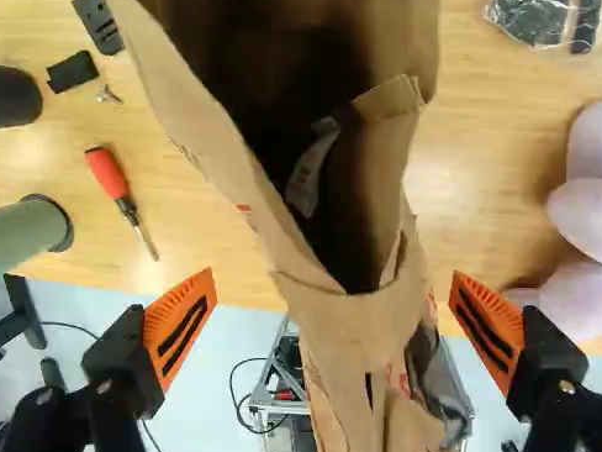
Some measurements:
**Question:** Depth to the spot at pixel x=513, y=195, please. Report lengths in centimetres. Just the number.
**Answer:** 33.2

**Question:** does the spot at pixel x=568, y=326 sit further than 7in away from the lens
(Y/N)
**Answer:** Y.

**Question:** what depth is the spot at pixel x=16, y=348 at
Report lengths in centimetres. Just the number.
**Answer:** 178.5

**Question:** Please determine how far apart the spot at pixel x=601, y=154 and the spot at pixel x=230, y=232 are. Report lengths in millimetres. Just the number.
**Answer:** 438

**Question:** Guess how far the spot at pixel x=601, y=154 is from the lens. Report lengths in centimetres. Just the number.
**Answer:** 25.6

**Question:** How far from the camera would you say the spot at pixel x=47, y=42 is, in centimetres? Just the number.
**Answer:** 37.1

